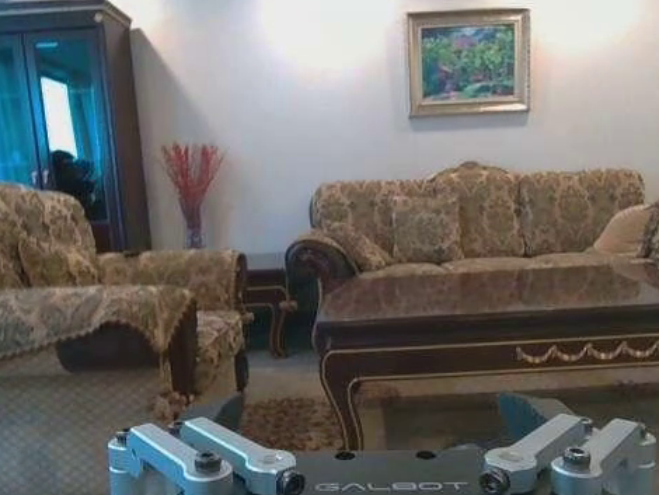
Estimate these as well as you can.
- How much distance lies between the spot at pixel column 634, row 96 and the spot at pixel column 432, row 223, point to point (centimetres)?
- Around 166.6 centimetres, point to point.
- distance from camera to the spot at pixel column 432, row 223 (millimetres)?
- About 3269 millimetres.
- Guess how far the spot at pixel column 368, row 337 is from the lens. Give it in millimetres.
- The depth is 1701 millimetres.
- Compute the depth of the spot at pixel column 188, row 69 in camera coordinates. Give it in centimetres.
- 371.0 centimetres.
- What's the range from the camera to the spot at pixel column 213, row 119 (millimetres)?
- 3734 millimetres or so.
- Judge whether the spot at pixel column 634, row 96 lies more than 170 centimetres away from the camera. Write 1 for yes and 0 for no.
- 1
